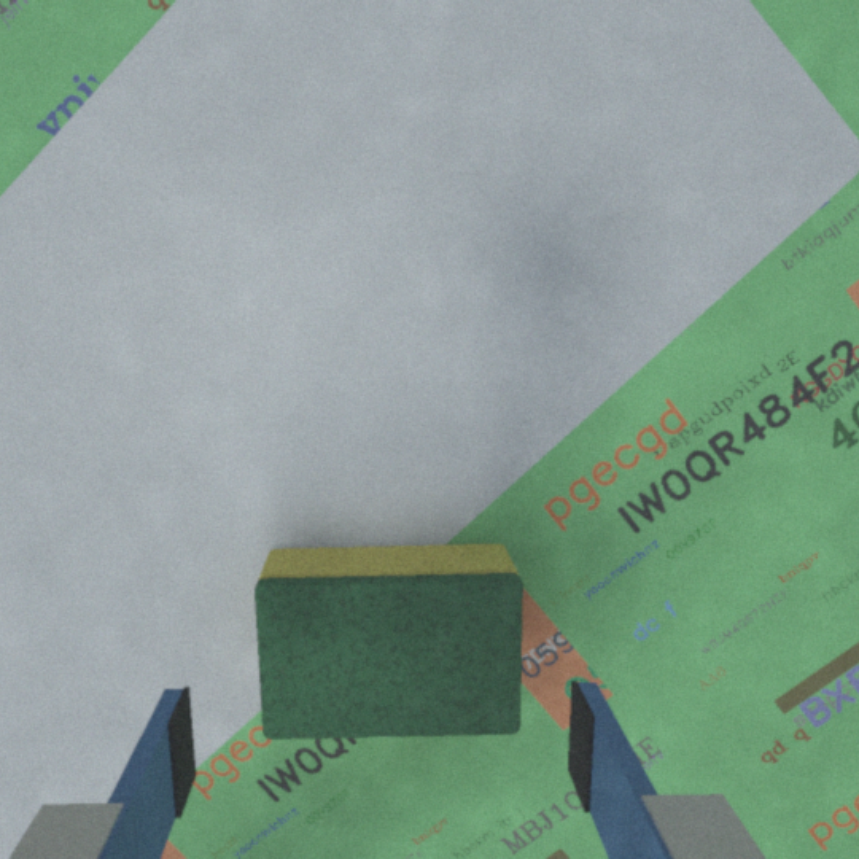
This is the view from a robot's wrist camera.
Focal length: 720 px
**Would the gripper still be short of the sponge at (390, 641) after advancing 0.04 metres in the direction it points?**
yes

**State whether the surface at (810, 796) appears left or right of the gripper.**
right

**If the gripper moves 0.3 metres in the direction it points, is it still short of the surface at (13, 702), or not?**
no

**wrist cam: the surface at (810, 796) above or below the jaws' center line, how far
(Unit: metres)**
down by 0.110 metres

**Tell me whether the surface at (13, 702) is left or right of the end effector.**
left

